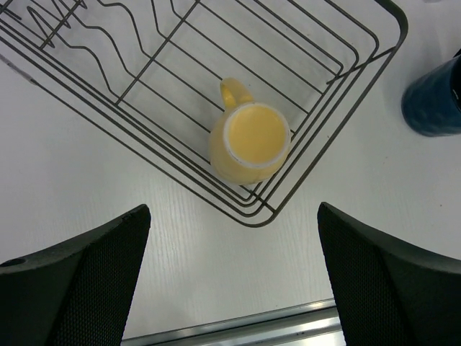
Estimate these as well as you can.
If the pale cream-yellow mug located at [250, 137] is struck on the side facing toward the dark blue mug located at [431, 102], which way does it get knocked from the camera's view, left or right? left
If the dish rack located at [138, 66] were nudged toward the picture's centre line, which way would it travel, right or left? right
Pulling the dish rack located at [138, 66] to centre it in the picture: is the trailing edge its right or left side? left
If the image were flipped left-to-right, on which side of the dark blue mug located at [431, 102] would the pale cream-yellow mug located at [250, 137] be, left or right? right
